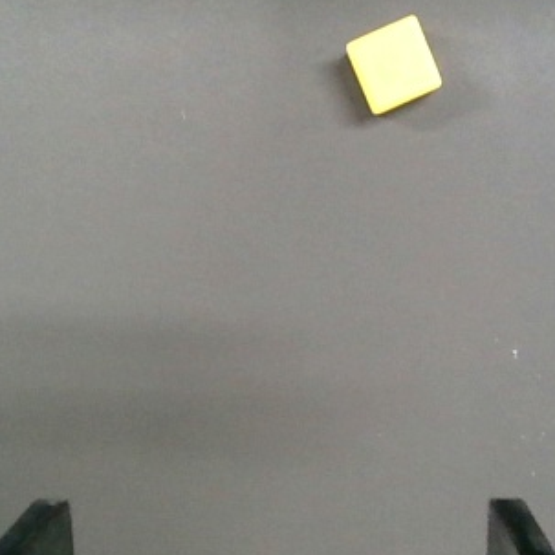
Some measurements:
(1) I'm curious how wide the block is. Answer in centimetres. Just the number.
Solution: 5.3
(2) Could you estimate how far the block is from the camera (centimetres)? Just the number.
Solution: 46.3
